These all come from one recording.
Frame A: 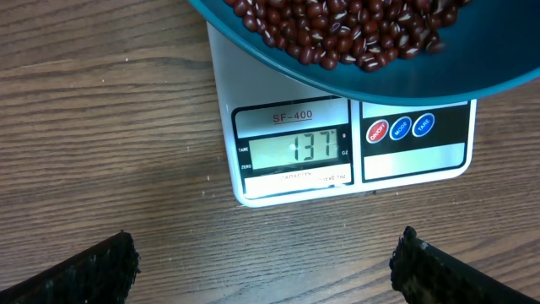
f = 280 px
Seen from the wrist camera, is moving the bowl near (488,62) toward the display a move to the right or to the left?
left
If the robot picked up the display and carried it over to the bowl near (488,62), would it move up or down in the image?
up
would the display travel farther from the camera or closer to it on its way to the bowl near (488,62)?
closer
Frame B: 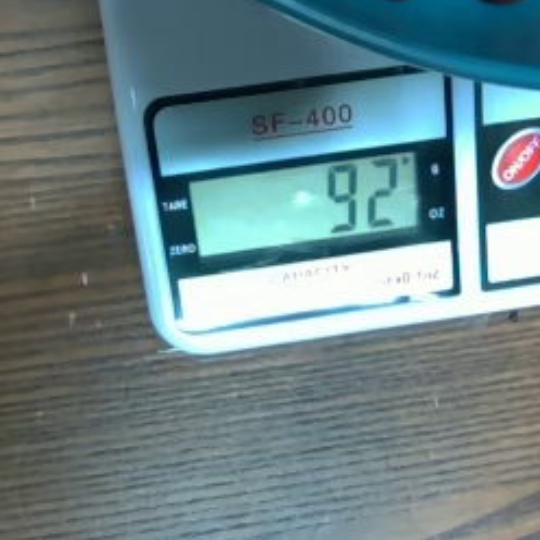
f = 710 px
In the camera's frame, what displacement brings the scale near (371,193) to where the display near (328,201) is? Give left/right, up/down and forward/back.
left: 0.010 m, down: 0.002 m, back: 0.000 m
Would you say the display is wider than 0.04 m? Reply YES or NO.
NO
